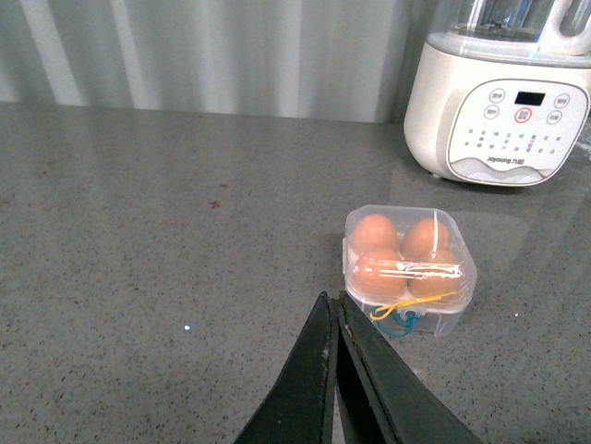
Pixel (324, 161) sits 574 millimetres from the camera.
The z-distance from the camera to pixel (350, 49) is 661 millimetres.
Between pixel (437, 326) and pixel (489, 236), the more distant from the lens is pixel (489, 236).
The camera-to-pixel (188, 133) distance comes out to 645 millimetres.
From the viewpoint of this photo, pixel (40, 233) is 387 millimetres away.
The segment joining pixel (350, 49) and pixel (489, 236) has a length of 424 millimetres.
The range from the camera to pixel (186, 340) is 285 millimetres.
